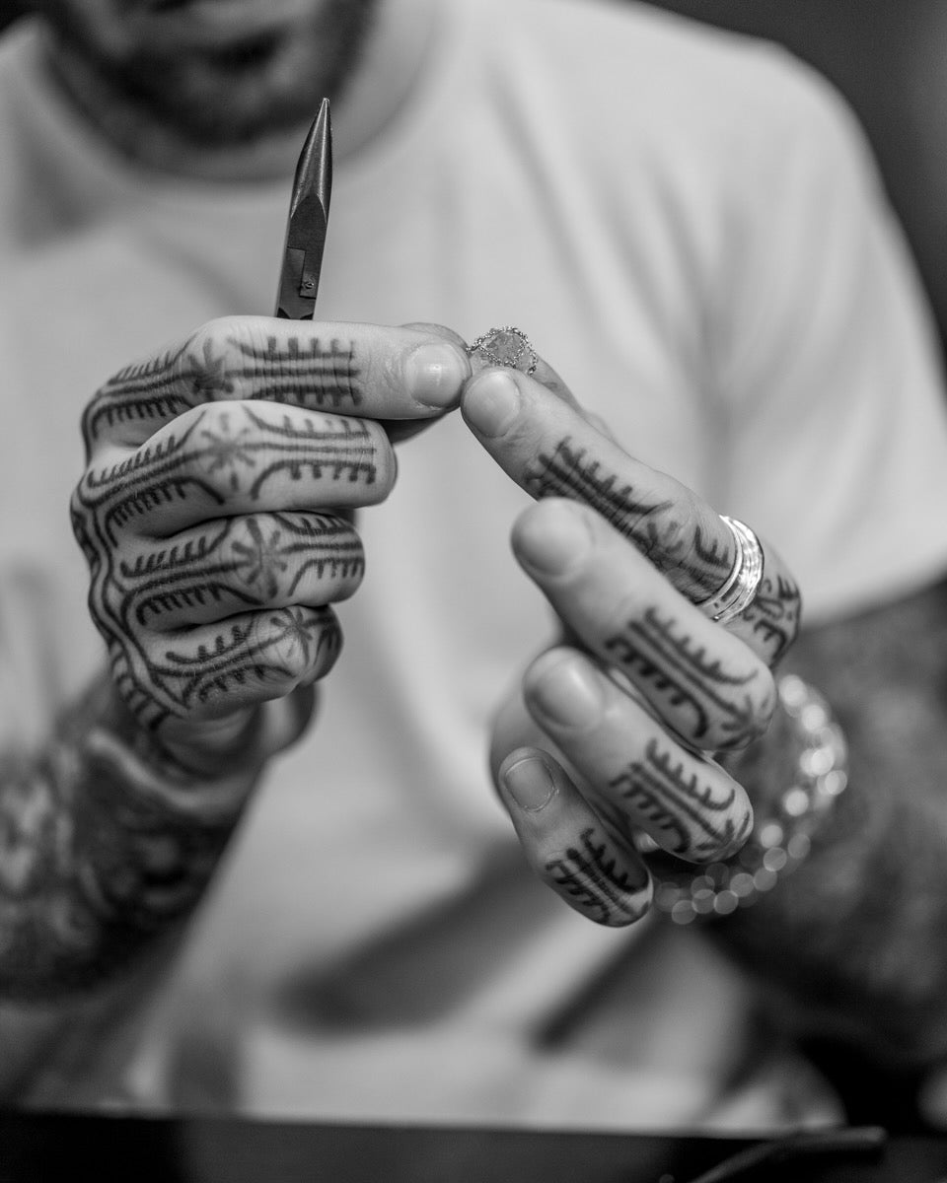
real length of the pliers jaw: 44 mm
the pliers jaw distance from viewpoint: 367 mm
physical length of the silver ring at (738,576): 20 mm
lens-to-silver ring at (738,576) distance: 381 mm
